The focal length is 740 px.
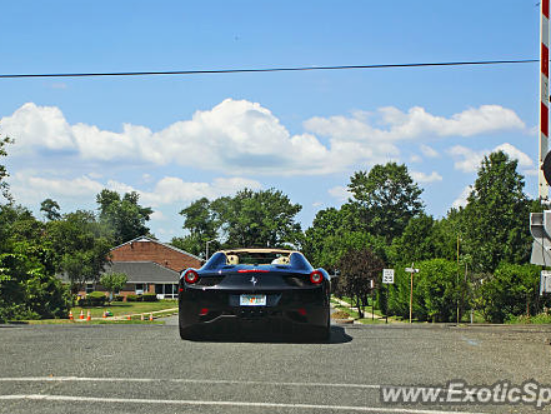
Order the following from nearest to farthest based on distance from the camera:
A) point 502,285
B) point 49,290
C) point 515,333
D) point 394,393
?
point 394,393 → point 515,333 → point 502,285 → point 49,290

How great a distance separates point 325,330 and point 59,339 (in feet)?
12.2

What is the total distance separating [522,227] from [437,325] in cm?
5927

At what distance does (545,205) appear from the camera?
11.4m

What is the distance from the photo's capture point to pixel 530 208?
70408 millimetres

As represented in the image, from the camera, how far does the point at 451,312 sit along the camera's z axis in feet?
133

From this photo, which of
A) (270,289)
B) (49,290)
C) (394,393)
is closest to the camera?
(394,393)

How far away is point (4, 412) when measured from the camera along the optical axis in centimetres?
573

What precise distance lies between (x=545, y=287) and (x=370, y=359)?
4.25 meters

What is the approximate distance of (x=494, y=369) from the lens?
26.2ft

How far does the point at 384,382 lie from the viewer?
7.18 m

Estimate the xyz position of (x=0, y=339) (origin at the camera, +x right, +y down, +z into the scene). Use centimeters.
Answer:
(-383, 184, 1042)

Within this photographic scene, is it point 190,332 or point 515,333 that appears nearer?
point 190,332

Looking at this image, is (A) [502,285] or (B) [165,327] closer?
(B) [165,327]

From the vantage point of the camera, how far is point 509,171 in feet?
237

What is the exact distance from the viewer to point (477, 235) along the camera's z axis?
229 ft

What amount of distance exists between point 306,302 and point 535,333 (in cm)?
447

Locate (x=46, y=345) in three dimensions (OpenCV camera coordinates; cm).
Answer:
(-295, 179, 965)

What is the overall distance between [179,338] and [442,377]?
4346 millimetres

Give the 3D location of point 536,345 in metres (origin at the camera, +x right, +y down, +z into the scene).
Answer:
(3.61, 1.92, 10.27)

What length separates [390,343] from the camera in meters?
10.1

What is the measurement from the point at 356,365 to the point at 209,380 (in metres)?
1.85

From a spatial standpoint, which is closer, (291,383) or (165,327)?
(291,383)
